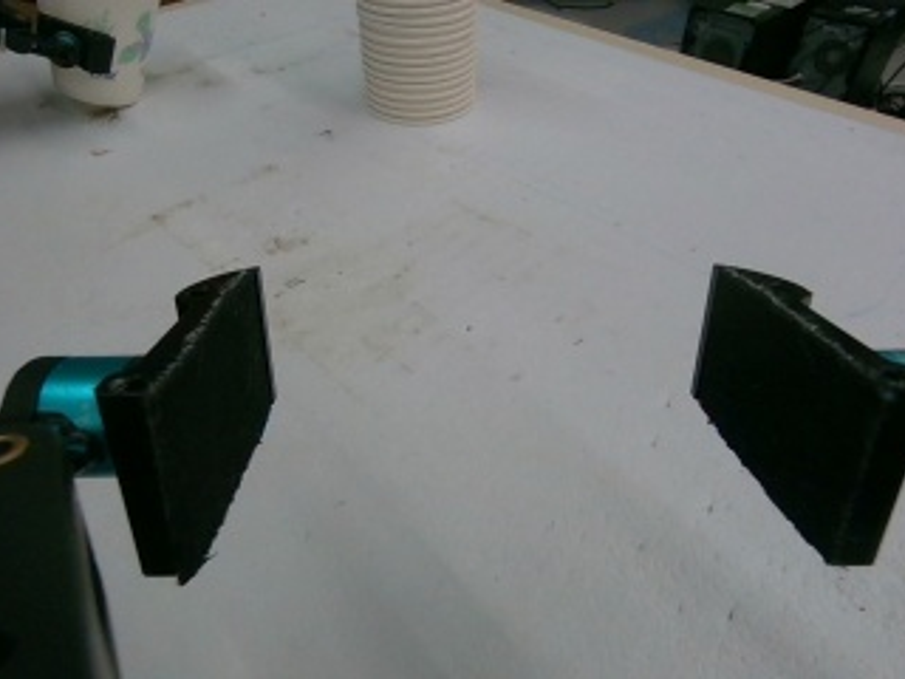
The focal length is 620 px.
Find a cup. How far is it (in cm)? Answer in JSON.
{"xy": [417, 32], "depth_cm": 34.7}
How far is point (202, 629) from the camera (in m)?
0.170
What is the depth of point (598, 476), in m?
0.201
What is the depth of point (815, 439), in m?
0.083
